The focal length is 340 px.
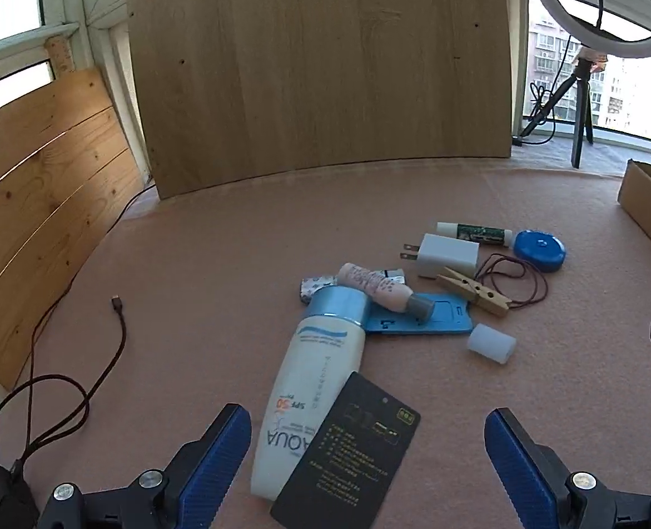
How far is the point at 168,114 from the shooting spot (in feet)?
1.475

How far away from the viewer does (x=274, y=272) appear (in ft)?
1.007

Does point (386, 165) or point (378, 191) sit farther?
point (386, 165)

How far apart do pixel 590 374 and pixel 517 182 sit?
11.29 inches

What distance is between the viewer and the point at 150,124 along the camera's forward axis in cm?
45.6

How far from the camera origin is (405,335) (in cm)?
22.9

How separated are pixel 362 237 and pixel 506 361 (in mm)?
179

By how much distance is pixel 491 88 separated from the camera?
0.405 metres

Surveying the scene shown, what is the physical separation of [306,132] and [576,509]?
48.7cm

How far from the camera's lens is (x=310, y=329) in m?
0.211

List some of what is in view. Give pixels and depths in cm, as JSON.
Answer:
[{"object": "black card", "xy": [347, 471], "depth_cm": 15.1}]

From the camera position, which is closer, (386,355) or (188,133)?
(386,355)

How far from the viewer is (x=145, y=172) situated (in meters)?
0.596

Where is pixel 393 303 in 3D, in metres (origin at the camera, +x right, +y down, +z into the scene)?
(0.046, 0.026, 0.228)

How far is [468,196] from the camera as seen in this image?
1.196 ft

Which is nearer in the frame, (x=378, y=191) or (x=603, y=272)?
(x=603, y=272)

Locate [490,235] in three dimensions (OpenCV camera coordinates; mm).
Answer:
(148, -30, 284)

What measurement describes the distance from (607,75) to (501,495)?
2.653ft
